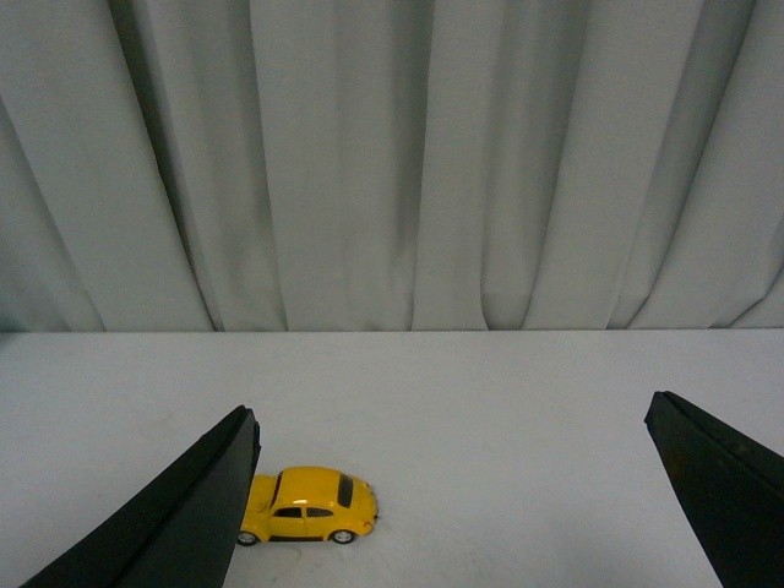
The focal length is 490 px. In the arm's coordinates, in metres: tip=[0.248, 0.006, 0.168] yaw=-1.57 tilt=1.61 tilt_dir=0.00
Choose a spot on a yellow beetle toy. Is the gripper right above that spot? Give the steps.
Yellow beetle toy: pixel (306, 505)
Spot straight below the gripper: below the image
Gap right in the image ≈ -0.071 m
Gap up in the image ≈ 0.153 m
Image right, in the arm's axes = (cos(yaw), sin(yaw)) = (cos(-1.57), sin(-1.57)) = (0.001, -1.000)
Image up, in the arm's axes = (-sin(yaw), cos(yaw)) = (1.000, 0.001)
Move = gap right × image right + gap up × image up = -0.071 × (0.001, -1.000) + 0.153 × (1.000, 0.001) = (0.153, 0.071) m
Target = tip + move = (0.248, 0.006) + (0.153, 0.071) = (0.401, 0.077) m
Distance to move = √(0.153² + 0.071²) = 0.169 m
Lined up (within 0.02 m)? 0.169 ≥ 0.02, so no
